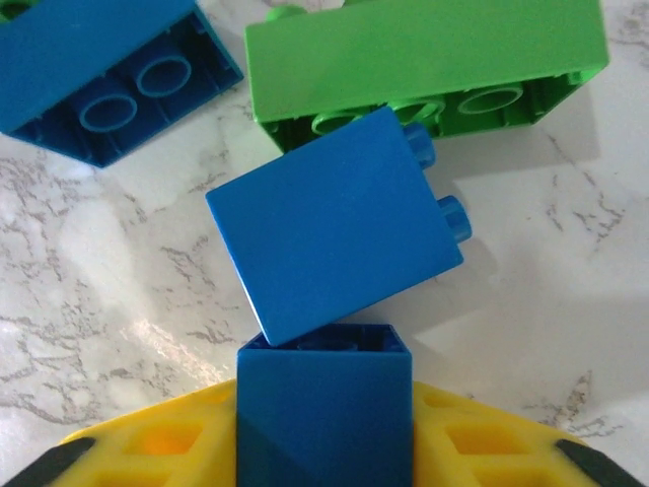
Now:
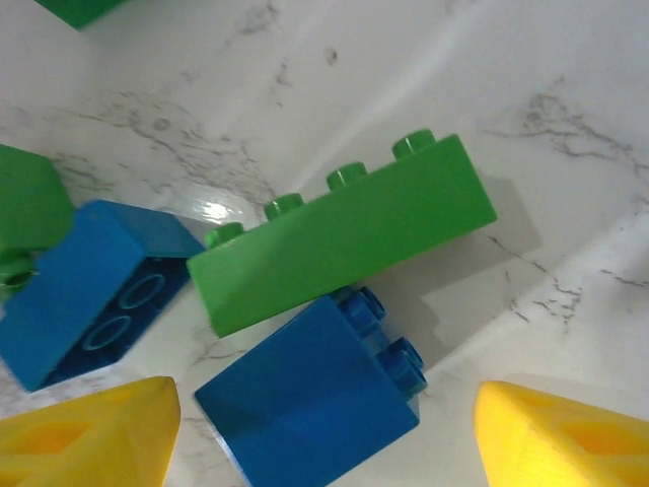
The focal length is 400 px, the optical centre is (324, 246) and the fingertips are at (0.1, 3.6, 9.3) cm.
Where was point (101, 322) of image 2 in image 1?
[106, 91]
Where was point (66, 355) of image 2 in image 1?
[52, 108]
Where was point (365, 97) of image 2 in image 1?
out of view
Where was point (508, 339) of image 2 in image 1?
[536, 243]
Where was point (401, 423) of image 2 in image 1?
[444, 259]
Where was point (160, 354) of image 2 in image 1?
[155, 174]
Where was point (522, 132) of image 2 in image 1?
[616, 38]
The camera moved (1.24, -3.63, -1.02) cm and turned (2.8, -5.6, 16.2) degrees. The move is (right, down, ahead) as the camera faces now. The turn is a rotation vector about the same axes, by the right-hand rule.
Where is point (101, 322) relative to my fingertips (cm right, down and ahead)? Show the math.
Match in image 1: (106, 91)
Lens distortion: small
Without the rotation = (106, 91) rotated by (-2.8, 5.6, -16.2) degrees = (127, 177)
Disparity in y = 177 - 322 = -145 px
Pixels from centre = 177 - 246 = -69 px
Depth = (focal length × move down - pixels from centre × move ahead) / disparity = (400 × (-3.63) - (-69) × (-1.02)) / (-145) = (-1452 - 70.38) / (-145) = -1522.38 / (-145) = 10.5 cm
Right of the camera = (x - centre x) × depth / focal length = (101 - 324) × 10.5 / 400 = -5.9 cm
Down from the camera = (y - centre y) × depth / focal length = (322 - 246) × 10.5 / 400 = 2.0 cm
From the fingertips = (right, down, depth) - fingertips = (-5.9, 2.0, 10.5) - (0.1, 3.6, 9.3) = (-6.0, -1.6, 1.2) cm
Between the fingers? no
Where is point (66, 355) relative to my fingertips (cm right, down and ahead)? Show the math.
Match in image 1: (52, 108)
Lens distortion: small
Without the rotation = (52, 108) rotated by (-2.8, 5.6, -16.2) degrees = (85, 207)
Disparity in y = 207 - 355 = -148 px
Pixels from centre = 207 - 246 = -39 px
Depth = (focal length × move down - pixels from centre × move ahead) / disparity = (400 × (-3.63) - (-39) × (-1.02)) / (-148) = (-1452 - 39.78) / (-148) = -1491.78 / (-148) = 10.1 cm
Right of the camera = (x - centre x) × depth / focal length = (66 - 324) × 10.1 / 400 = -6.5 cm
Down from the camera = (y - centre y) × depth / focal length = (355 - 246) × 10.1 / 400 = 2.8 cm
From the fingertips = (right, down, depth) - fingertips = (-6.5, 2.8, 10.1) - (0.1, 3.6, 9.3) = (-6.6, -0.8, 0.8) cm
Between the fingers? no
